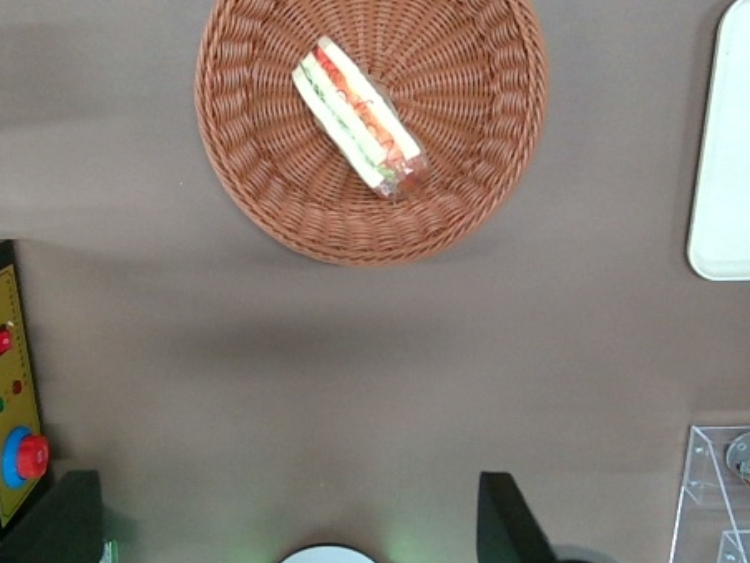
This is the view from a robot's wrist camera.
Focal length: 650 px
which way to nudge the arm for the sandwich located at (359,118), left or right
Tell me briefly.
Confirmed: right.
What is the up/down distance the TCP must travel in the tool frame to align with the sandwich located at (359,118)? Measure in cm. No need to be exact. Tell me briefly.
Looks like 12 centimetres up.
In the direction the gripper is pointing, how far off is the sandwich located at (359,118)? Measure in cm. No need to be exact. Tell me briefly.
About 36 centimetres, forward only.
